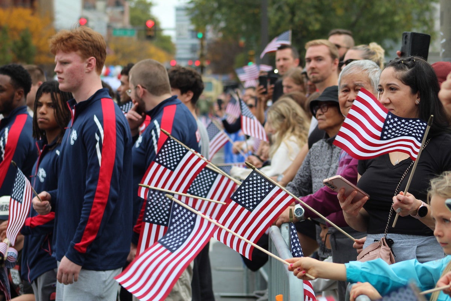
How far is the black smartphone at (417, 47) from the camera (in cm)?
489.5
